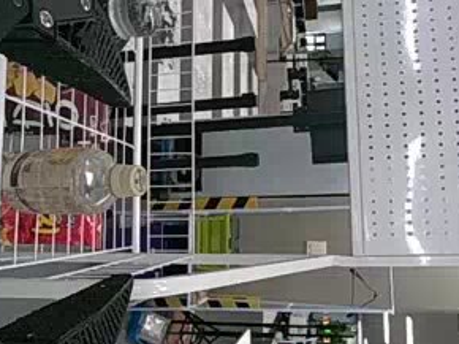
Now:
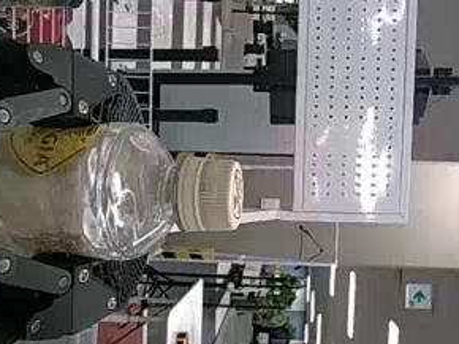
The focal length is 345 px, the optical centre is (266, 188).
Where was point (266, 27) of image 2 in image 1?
[300, 74]
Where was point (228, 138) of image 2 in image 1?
[271, 181]
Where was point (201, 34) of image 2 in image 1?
[239, 83]
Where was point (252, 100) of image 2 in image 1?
[293, 141]
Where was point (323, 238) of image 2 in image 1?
[376, 282]
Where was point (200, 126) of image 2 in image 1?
[241, 170]
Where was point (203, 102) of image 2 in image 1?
[243, 146]
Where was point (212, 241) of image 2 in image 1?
[259, 289]
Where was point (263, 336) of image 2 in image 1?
out of view
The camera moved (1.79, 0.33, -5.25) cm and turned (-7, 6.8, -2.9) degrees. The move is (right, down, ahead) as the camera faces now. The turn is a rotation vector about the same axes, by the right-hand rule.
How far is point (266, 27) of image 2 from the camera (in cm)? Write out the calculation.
In image 1: (300, 74)
Lens distortion: small
Corrected for the turn = (300, 74) rotated by (7, -6.8, 2.9) degrees = (267, 27)
Shift in x = 267 − 266 = 1 px, too small to triangulate
Depth ≈ 813.0 cm
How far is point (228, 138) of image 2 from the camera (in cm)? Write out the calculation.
In image 1: (271, 181)
Lens distortion: small
Corrected for the turn = (271, 181) rotated by (7, -6.8, 2.9) degrees = (231, 138)
Shift in x = 231 − 228 = 3 px, too small to triangulate
Depth ≈ 225.6 cm
